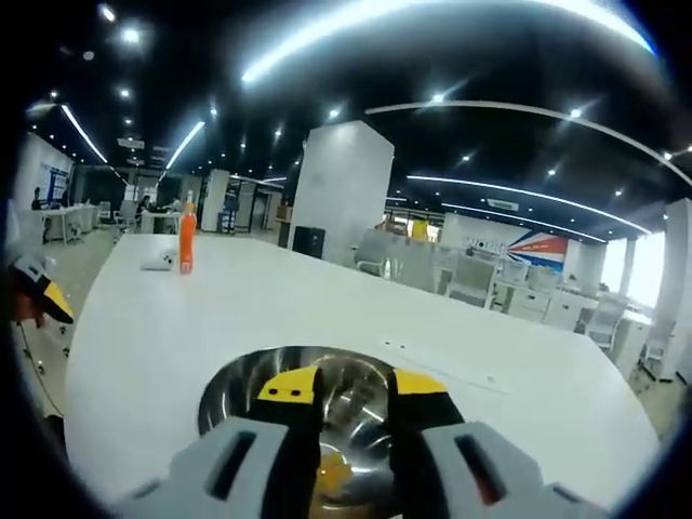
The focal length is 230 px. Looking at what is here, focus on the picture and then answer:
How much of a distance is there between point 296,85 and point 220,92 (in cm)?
135.0

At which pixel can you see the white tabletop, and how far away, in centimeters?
(270,292), 66.3 centimeters

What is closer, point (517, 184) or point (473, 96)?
point (473, 96)

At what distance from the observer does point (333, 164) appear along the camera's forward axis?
3.116 meters

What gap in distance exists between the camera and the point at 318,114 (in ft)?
10.360

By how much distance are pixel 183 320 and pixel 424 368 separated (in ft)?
1.621

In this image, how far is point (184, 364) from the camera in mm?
245

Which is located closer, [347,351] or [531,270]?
[347,351]

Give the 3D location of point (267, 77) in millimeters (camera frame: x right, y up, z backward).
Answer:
(-1208, 2513, -2170)

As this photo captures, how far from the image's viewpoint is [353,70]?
2.047 metres

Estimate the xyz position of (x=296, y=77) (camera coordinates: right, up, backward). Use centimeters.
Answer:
(-78.8, 244.3, -221.3)

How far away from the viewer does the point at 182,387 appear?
20.2cm

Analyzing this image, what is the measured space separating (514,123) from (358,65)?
88.61 inches

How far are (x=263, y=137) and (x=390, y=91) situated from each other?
3056mm

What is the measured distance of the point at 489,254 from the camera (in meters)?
2.003

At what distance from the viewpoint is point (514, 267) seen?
190.1 centimetres

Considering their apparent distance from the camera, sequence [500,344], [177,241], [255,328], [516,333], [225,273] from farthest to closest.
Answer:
1. [177,241]
2. [225,273]
3. [516,333]
4. [500,344]
5. [255,328]

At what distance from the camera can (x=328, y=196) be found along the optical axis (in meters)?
3.143
